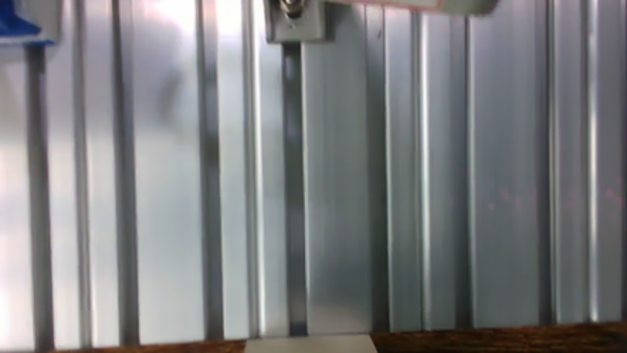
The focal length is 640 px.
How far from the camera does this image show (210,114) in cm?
30.6

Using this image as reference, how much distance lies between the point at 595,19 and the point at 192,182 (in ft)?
0.678

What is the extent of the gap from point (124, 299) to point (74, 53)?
4.68 inches

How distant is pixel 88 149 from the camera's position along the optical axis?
0.997 feet

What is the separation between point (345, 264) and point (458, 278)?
2.17 inches

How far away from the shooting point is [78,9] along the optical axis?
0.998ft

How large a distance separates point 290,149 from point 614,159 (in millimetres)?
156

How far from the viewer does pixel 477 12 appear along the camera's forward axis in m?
0.127

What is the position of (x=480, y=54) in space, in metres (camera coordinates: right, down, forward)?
(0.079, -0.058, 0.308)

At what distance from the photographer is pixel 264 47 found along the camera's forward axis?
0.306 m

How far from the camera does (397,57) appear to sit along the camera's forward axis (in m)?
0.307

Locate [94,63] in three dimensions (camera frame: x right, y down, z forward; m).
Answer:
(-0.103, -0.053, 0.304)

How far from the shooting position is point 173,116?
30.5cm

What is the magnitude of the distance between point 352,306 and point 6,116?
18.7 cm

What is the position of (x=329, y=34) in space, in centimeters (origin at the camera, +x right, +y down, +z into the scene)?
(0.8, -6.7, 30.6)

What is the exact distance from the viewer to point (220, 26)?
0.305 meters

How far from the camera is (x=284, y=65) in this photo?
1.005 ft

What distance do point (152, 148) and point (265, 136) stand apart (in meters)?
0.054
